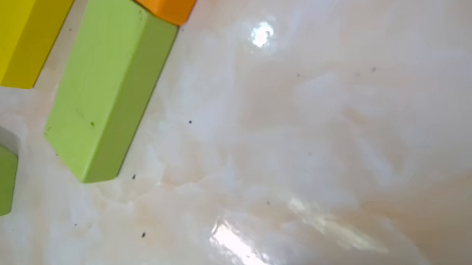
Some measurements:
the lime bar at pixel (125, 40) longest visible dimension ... 2.3 in
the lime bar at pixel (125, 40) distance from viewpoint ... 4.0 in
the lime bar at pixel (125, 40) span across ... 1.3 in
